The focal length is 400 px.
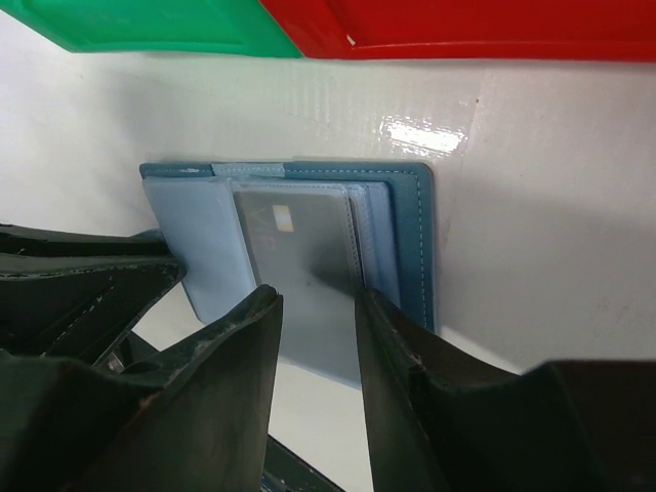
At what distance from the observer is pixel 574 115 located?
9.7cm

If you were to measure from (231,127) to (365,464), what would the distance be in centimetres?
18.6

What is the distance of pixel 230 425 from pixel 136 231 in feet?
0.704

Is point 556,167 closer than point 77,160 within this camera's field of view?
Yes

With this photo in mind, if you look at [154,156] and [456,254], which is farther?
[154,156]

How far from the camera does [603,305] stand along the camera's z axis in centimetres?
11.1

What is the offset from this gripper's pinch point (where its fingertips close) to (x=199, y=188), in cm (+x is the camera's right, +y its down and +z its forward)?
(-5.3, -4.3, 2.8)

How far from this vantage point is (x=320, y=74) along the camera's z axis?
0.133 metres

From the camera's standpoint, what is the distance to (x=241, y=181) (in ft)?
0.537

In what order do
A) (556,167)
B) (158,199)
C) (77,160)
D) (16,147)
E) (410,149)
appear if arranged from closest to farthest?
(556,167) → (410,149) → (158,199) → (77,160) → (16,147)

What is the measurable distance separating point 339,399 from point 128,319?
112 mm

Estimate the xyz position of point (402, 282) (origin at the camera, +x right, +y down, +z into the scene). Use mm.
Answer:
(27, 14, 143)

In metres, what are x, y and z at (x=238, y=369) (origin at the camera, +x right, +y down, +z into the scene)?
(-0.016, 0.024, 0.075)

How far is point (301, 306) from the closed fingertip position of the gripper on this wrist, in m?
0.028

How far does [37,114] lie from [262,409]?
0.919ft

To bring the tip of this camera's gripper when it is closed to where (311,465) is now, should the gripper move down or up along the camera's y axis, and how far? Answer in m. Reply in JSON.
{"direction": "down", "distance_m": 0.124}

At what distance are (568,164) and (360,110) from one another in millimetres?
62

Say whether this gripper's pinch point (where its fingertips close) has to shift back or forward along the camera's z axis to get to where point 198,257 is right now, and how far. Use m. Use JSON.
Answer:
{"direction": "forward", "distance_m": 0.056}

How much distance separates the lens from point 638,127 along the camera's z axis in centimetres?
9.1

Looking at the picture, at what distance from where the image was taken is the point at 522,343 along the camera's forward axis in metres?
0.130

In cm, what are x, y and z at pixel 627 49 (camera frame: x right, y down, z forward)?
(4.9, -3.1, 6.4)

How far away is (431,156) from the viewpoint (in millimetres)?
122

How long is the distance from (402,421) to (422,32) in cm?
7.1

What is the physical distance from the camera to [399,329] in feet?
0.313

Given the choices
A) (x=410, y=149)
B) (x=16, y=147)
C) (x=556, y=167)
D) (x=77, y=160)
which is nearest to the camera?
(x=556, y=167)

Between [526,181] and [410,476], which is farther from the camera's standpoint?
[526,181]

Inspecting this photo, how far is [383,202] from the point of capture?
13.0cm
